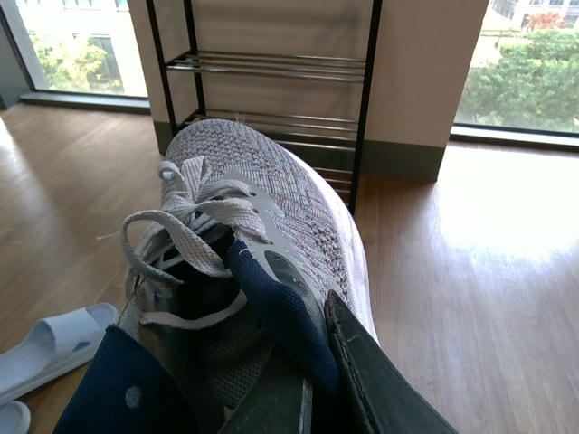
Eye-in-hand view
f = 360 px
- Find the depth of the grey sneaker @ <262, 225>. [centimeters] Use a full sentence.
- Measured from the camera, the grey sneaker @ <262, 225> is 11.6 centimeters away.
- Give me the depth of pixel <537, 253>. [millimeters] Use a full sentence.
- The estimated depth of pixel <537, 253> from the camera is 863 millimeters.
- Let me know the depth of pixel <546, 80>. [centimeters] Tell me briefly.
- Pixel <546, 80> sits 131.5 centimeters from the camera.
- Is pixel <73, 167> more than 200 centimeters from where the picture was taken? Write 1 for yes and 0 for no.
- 0
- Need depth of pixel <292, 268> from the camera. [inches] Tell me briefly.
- The depth of pixel <292, 268> is 3.9 inches.
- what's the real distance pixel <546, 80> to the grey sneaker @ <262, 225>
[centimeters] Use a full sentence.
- Going straight from pixel <546, 80> to the grey sneaker @ <262, 225> covers 162.1 centimeters.
